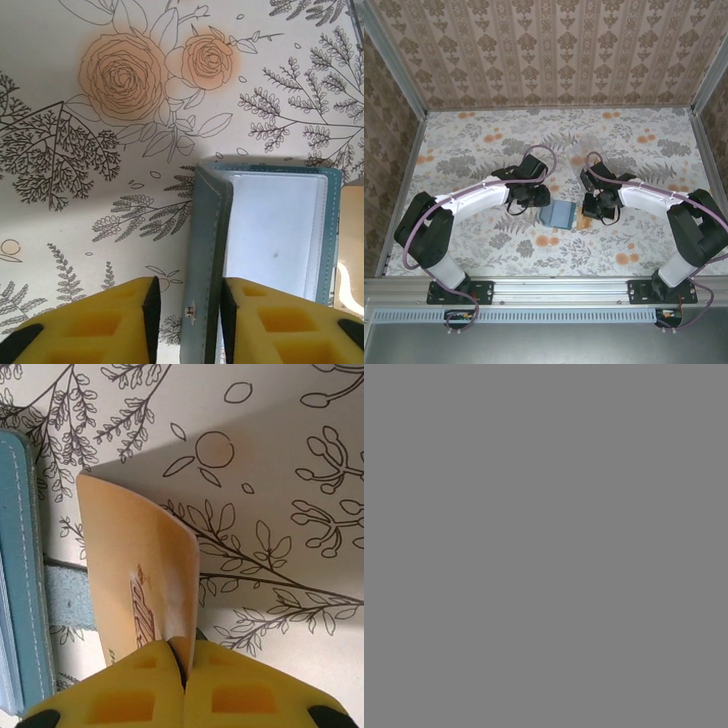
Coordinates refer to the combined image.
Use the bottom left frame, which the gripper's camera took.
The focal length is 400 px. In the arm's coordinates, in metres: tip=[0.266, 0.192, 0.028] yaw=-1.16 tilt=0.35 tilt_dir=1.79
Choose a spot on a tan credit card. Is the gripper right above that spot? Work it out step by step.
Tan credit card: pixel (140, 561)
Where the gripper would land: (206, 612)
Gap right in the image ~ -0.014 m
Gap up in the image ~ 0.019 m
Image right, in the arm's axes = (cos(yaw), sin(yaw)) = (cos(-1.16), sin(-1.16)) = (0.399, -0.917)
Image up, in the arm's axes = (-sin(yaw), cos(yaw)) = (0.917, 0.399)
Move = gap right * image right + gap up * image up = -0.014 * (0.399, -0.917) + 0.019 * (0.917, 0.399) = (0.012, 0.020) m
Goal = tip + move = (0.266, 0.192) + (0.012, 0.020) = (0.278, 0.212) m
Distance to move = sqrt(0.012**2 + 0.020**2) = 0.023 m
Lined up (within 0.02 m)? 0.023 >= 0.02, so no
